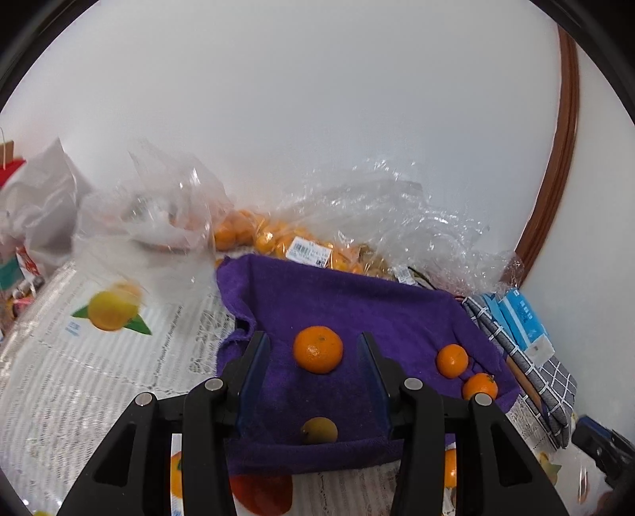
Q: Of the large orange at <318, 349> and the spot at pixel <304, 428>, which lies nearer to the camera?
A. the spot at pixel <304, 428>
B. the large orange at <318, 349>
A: A.
